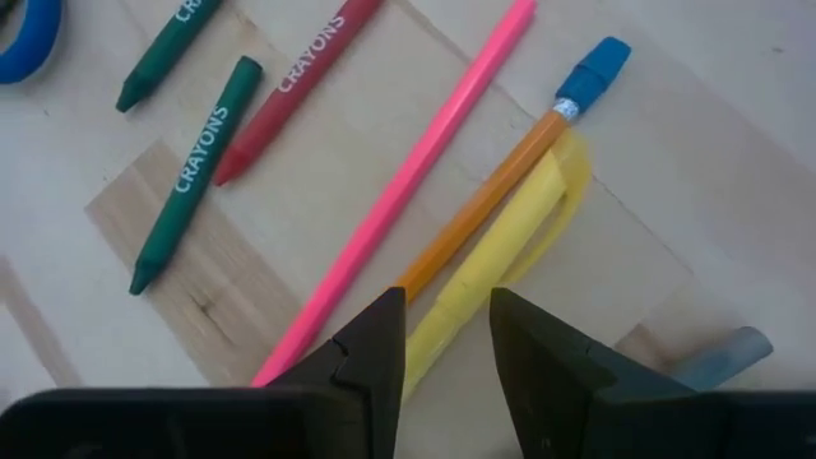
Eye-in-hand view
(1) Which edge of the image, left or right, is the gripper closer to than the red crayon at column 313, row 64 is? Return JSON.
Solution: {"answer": "right"}
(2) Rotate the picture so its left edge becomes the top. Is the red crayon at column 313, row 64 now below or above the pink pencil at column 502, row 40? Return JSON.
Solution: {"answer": "above"}
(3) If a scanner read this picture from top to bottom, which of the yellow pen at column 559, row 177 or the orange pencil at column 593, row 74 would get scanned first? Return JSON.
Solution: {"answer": "the orange pencil"}
